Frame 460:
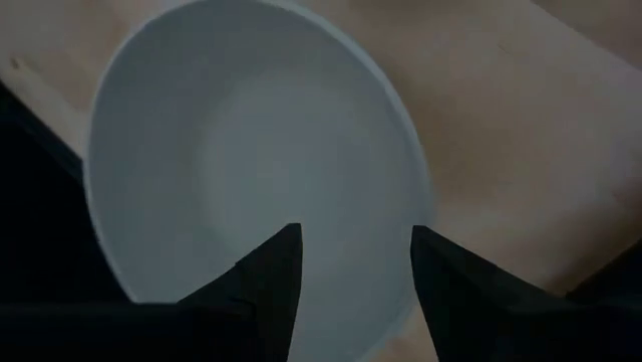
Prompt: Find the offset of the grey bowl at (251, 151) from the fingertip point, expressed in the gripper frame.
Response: It's 56mm to the left, 2mm up and 102mm forward.

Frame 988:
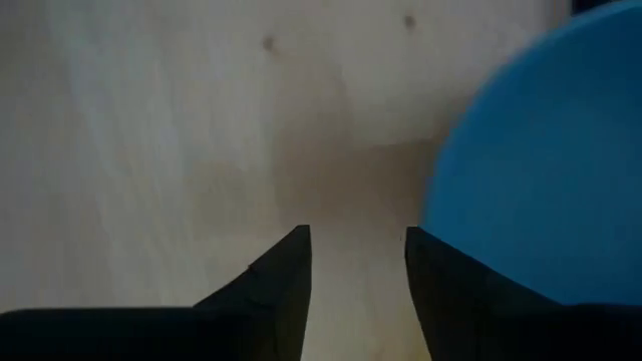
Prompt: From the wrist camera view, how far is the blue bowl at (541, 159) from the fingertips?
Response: I estimate 105mm.

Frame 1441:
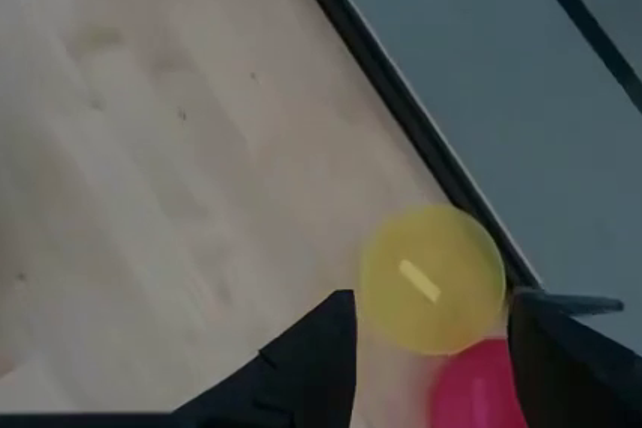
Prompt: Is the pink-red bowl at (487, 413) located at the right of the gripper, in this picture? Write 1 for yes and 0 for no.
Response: 1

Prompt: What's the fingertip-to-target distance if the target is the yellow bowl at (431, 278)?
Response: I'd put it at 319mm.

